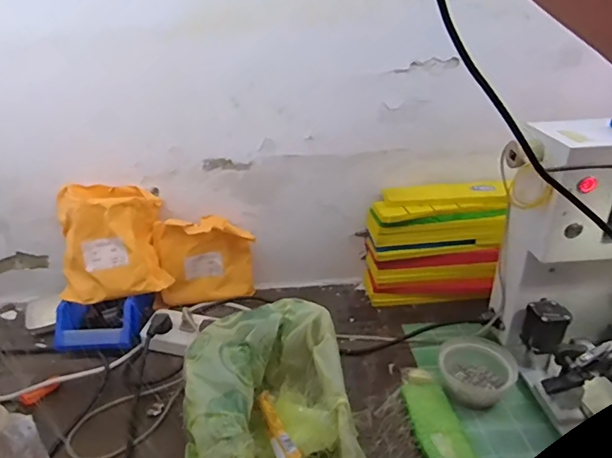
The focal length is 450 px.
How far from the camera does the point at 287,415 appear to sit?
1.796 feet

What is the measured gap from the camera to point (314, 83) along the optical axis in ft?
2.378

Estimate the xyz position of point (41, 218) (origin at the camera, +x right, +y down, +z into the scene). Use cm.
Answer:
(-49.4, -1.9, 80.2)

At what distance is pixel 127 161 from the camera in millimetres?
766

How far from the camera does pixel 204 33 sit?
0.676 m

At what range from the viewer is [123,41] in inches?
26.32

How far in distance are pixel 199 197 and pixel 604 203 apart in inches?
23.18

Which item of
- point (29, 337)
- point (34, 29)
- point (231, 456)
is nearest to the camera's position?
point (231, 456)

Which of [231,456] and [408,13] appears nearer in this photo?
[231,456]

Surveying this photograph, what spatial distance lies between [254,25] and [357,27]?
15.6cm

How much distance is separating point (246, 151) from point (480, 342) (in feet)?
1.546

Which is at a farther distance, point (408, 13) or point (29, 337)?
point (29, 337)

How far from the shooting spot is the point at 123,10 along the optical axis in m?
0.647

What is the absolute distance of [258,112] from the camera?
2.413 ft

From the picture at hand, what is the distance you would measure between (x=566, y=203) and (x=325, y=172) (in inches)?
14.55

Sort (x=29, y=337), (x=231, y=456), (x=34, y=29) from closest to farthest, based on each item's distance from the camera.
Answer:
(x=231, y=456), (x=34, y=29), (x=29, y=337)

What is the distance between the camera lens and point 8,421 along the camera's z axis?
38.3 centimetres

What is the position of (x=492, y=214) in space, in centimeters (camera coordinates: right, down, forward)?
(31.1, -2.4, 77.8)

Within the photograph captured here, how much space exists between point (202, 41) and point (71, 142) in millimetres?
295

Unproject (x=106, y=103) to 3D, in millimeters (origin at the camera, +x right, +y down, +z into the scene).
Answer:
(-329, -208, 718)

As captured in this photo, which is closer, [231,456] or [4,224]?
[231,456]

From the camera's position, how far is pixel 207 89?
2.342 ft

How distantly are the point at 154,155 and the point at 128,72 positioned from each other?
13.8 cm
